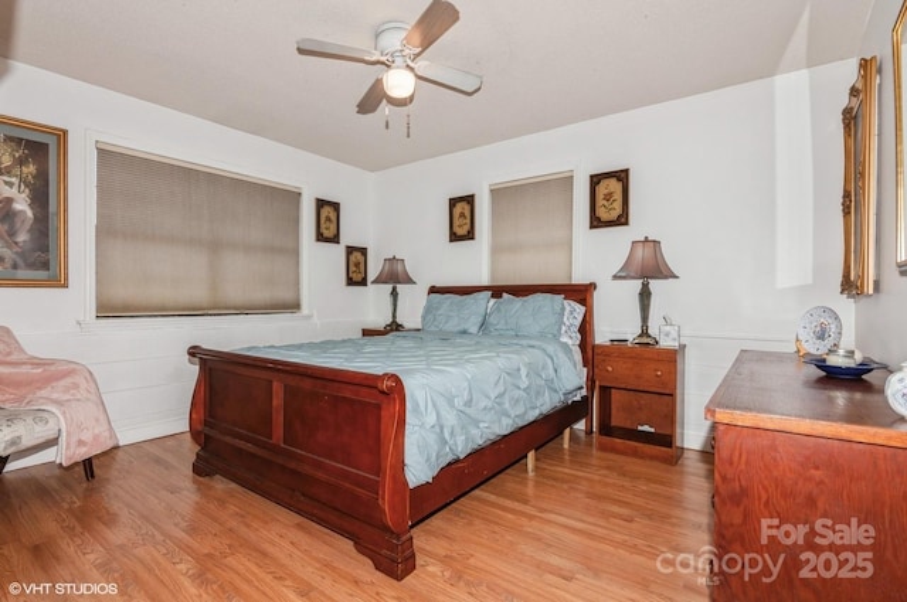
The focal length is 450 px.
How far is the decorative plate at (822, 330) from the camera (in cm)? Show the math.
Endpoints: (819, 305), (819, 355)
Physical size ≈ 21.4 cm
Size in the image = 355 - 305 = 50 px
Distance = focal length × physical size / size in the image = 450 × 21.4 / 50 = 192.6 cm
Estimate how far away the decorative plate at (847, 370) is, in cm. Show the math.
Endpoints: (805, 363), (887, 365)
Physical size ≈ 28.0 cm
Size in the image = √((887 - 805)² + (365 - 363)²) = 82 px
Distance = focal length × physical size / size in the image = 450 × 28.0 / 82 = 153.7 cm
